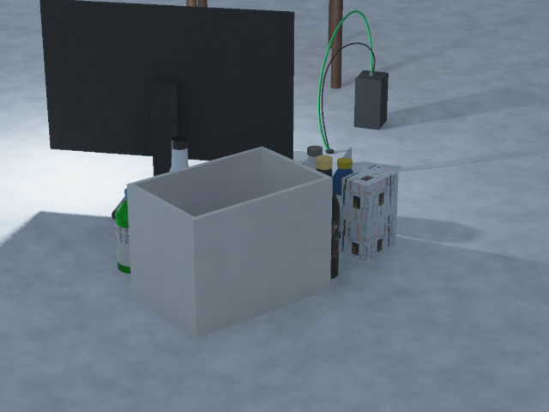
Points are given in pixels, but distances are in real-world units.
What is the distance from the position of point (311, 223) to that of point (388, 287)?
0.21m

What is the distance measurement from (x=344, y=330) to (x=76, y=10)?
86.6 cm

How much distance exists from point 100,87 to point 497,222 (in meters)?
0.85

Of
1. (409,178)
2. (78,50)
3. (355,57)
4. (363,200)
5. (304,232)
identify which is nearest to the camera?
(304,232)

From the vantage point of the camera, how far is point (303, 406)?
6.624ft

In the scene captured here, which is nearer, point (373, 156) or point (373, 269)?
point (373, 269)

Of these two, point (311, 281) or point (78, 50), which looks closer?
point (311, 281)

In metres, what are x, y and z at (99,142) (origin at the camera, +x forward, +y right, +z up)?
(2.699, -0.360, 0.130)

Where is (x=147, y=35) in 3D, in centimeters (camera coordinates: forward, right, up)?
(258.7, -25.0, 33.7)

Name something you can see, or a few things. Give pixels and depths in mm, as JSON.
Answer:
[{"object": "monitor", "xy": [167, 79], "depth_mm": 2615}]

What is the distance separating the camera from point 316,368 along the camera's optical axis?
6.972 feet

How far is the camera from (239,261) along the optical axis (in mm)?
2223

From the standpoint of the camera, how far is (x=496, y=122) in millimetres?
3232

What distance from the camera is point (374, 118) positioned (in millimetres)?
3170

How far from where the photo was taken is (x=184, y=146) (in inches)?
96.20

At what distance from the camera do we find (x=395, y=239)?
2.56m

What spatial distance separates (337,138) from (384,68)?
1.940 ft

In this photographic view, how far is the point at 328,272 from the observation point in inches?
93.30
